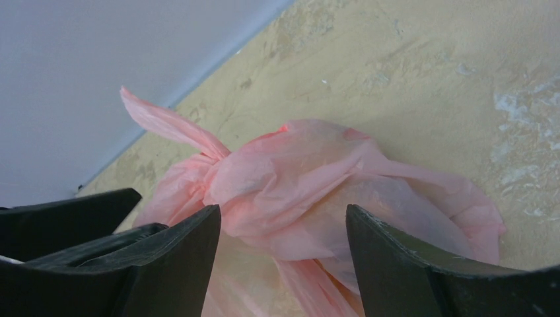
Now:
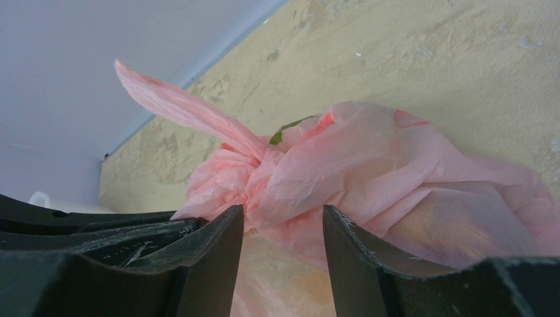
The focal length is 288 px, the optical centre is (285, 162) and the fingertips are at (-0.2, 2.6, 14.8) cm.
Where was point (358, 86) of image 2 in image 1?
[326, 110]
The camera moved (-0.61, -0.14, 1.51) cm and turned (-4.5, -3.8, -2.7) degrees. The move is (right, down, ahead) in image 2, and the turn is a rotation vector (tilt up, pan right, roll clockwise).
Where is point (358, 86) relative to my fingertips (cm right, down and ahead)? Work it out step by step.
In image 1: (326, 110)
Lens distortion: small
Corrected for the turn = (326, 110) rotated by (4.5, 3.8, 2.7) degrees = (350, 88)
Disparity in x = 350 - 358 = -8 px, too small to triangulate
Depth ~ 28.9 cm
Right of the camera = (x - centre x) * depth / focal length = (358 - 285) * 28.9 / 288 = 7.3 cm
Down from the camera = (y - centre y) * depth / focal length = (86 - 162) * 28.9 / 288 = -7.6 cm
From the fingertips = (right, down, depth) - fingertips = (7.3, -7.6, 28.9) - (-0.2, 2.6, 14.8) = (7.5, -10.2, 14.1) cm
Is that point where the fingertips would close? no
